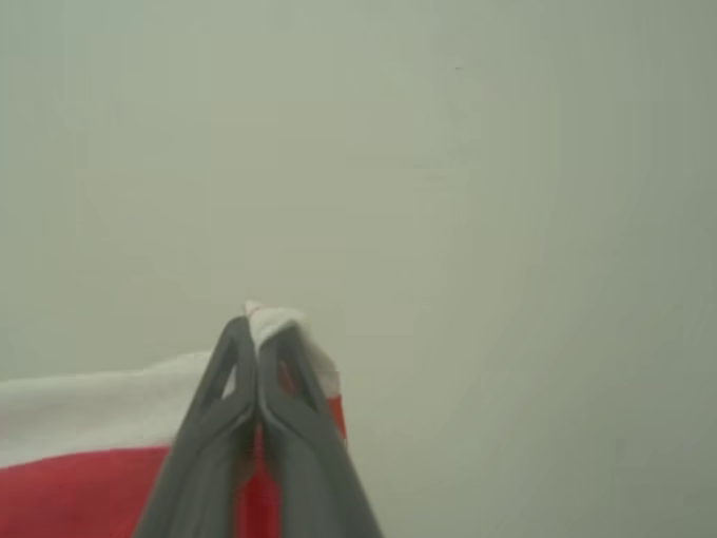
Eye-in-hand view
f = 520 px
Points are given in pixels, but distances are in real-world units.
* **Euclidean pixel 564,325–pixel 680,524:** 18.8 cm
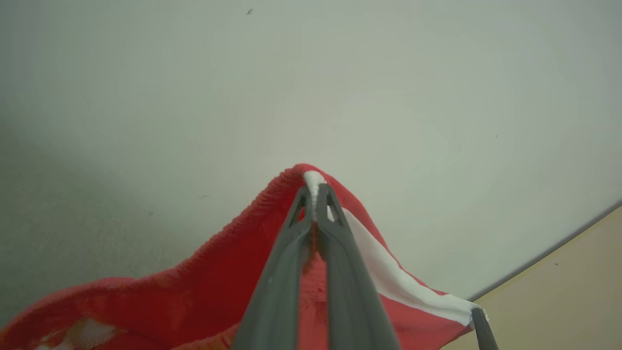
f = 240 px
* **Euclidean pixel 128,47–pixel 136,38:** 1.6 cm
